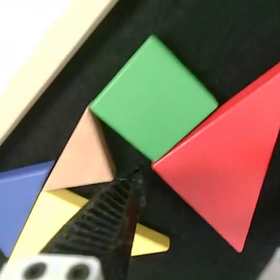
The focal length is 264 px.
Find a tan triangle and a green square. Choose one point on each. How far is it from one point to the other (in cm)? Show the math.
Tan triangle: at (81, 154), depth ≈ 11.5 cm
Green square: at (154, 98), depth ≈ 10.4 cm
Gap across the image ≈ 3.9 cm
Depth gap = 11.5 − 10.4 = 1.1 cm
Total distance = √(gap across the image² + depth gap²) = √(3.9² + 1.1²) = 4.1 cm
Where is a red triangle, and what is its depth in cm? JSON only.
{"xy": [233, 145], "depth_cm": 11.5}
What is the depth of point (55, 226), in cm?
13.2
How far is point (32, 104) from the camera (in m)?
0.107
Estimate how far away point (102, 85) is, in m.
0.112
